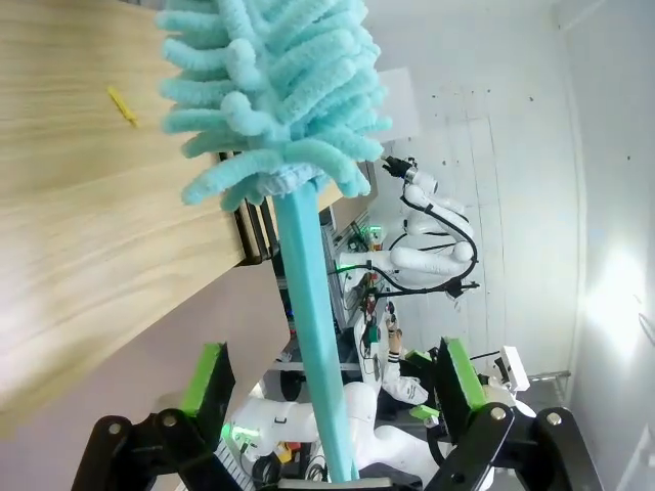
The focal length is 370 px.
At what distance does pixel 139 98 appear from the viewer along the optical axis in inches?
7.29

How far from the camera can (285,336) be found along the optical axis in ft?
3.42

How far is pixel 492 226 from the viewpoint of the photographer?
10.403ft

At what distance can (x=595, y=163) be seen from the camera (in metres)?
2.44

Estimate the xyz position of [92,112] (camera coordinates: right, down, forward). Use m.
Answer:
(-0.122, -0.072, 0.153)

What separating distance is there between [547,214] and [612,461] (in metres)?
2.34

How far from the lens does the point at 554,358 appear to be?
3.46 meters

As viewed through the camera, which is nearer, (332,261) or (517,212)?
(332,261)

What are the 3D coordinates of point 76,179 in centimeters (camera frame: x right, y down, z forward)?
(-12.1, -3.5, 14.5)

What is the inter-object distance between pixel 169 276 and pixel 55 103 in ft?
0.38

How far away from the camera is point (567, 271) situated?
308.1 cm

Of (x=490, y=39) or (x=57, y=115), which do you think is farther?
(x=490, y=39)

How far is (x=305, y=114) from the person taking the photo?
0.11m

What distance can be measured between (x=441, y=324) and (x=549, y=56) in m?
2.77

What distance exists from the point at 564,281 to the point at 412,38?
2.65m

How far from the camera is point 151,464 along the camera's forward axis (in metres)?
0.09

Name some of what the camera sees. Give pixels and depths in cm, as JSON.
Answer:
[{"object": "teal duster", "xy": [276, 93], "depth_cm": 10.9}]

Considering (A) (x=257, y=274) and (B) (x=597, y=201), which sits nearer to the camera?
(A) (x=257, y=274)
